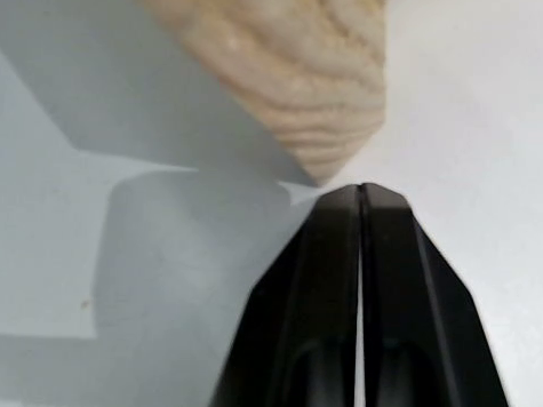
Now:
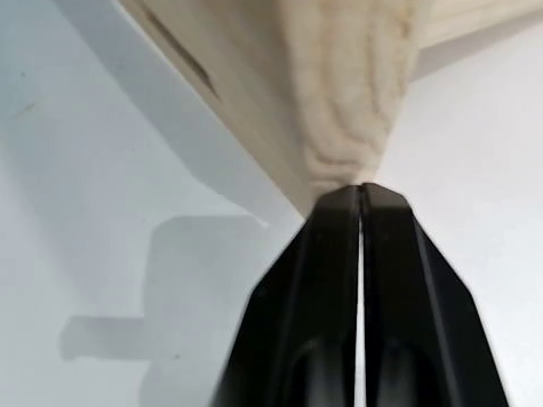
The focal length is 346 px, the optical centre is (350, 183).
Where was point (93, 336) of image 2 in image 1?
out of view
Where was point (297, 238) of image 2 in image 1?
on the gripper
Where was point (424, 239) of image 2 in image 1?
on the gripper
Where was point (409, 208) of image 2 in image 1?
on the gripper
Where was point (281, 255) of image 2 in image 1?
on the gripper
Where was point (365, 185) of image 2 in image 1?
on the gripper
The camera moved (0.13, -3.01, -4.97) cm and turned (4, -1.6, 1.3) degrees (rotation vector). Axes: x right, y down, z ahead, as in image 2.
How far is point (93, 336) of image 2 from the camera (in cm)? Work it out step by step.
Same point in image 1: out of view, so can't triangulate
Depth by eye: about 13.6 cm
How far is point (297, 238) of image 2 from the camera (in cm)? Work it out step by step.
Same point in image 1: it moves with the camera, so can't triangulate
Depth by eye: about 7.2 cm
